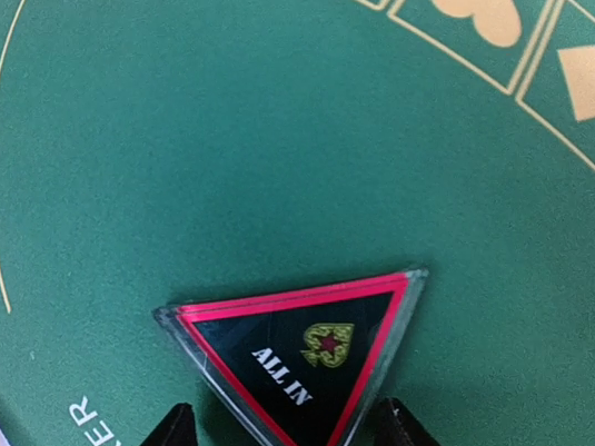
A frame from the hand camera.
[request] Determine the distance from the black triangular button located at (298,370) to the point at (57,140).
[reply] Around 101 mm, point to point.
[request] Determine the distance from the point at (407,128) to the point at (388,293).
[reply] Around 44 mm, point to point.
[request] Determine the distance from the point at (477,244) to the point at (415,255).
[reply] Around 18 mm, point to point.
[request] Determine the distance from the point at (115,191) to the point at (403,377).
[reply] Around 96 mm, point to point.
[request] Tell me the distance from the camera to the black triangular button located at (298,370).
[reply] It's about 94 mm away.
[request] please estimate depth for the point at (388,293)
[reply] I'd estimate 95 mm.
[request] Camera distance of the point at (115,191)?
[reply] Roughly 102 mm.
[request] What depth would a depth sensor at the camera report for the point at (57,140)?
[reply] Close to 104 mm.
